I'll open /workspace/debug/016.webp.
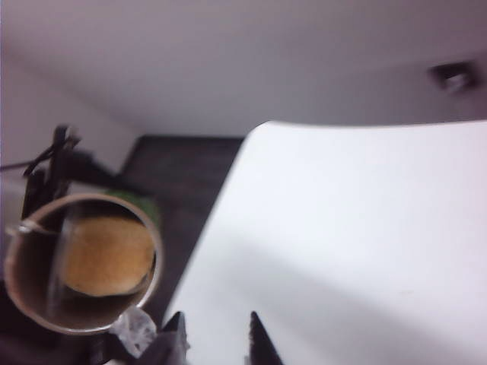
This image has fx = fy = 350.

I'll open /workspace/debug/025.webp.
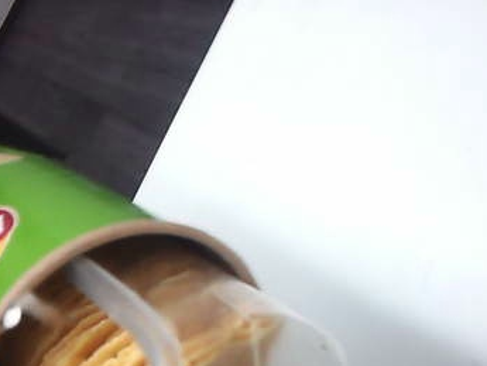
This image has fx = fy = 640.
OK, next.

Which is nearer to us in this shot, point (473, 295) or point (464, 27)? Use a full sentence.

Of point (473, 295) and point (464, 27), the shallower in depth is point (473, 295).

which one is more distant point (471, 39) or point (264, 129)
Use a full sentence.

In terms of distance to the camera, between point (471, 39) and point (264, 129) the larger belongs to point (264, 129).

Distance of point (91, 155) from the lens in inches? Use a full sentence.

The camera is separated from point (91, 155) by 88.4 in.

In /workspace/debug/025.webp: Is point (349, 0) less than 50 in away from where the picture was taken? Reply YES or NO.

YES

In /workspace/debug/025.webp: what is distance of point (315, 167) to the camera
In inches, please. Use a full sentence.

Along the camera's viewing axis, point (315, 167) is 19.2 in out.

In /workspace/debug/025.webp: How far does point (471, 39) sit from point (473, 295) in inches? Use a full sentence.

distance from point (473, 295) to point (471, 39) is roughly 6.9 in

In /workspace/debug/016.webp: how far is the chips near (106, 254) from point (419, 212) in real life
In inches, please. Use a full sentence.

The chips near (106, 254) lies at a distance from point (419, 212) of about 13.4 in.

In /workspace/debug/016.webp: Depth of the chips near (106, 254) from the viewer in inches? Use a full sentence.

The chips near (106, 254) lies at roughly 7.4 in from the camera.

